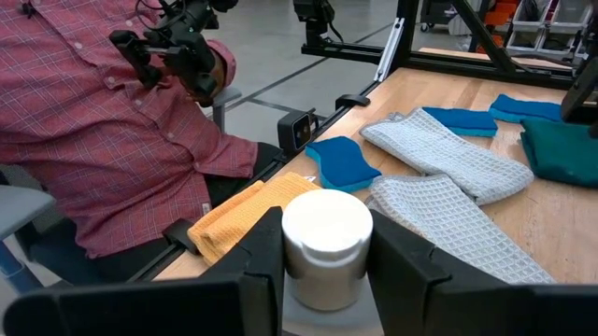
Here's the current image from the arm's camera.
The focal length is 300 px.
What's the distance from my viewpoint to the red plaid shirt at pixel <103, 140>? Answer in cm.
57.7 cm
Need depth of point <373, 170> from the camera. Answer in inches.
14.9 in
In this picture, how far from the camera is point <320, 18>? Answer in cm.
77.6 cm
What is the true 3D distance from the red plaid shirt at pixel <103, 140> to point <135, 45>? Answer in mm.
197 mm
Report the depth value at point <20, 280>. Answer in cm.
58.1 cm
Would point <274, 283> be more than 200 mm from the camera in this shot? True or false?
false
